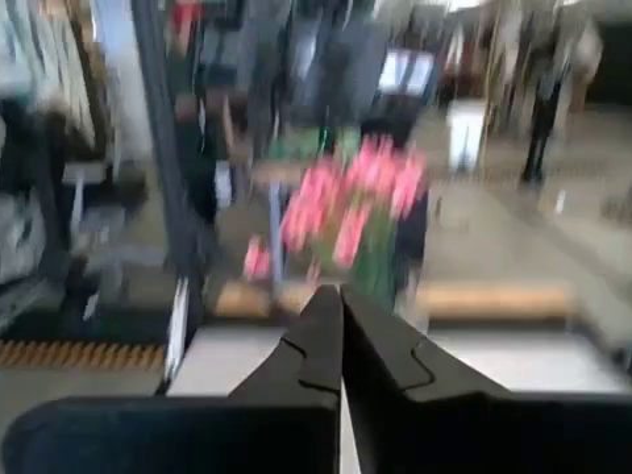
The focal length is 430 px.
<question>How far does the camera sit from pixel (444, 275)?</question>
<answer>2.70m</answer>
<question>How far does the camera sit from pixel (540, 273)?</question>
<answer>2.68m</answer>
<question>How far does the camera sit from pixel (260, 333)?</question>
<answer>0.82m</answer>
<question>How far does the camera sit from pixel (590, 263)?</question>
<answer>2.77m</answer>
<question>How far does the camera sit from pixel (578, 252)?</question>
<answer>2.93m</answer>
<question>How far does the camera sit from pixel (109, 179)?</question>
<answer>2.79m</answer>
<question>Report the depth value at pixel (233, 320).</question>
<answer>0.84m</answer>
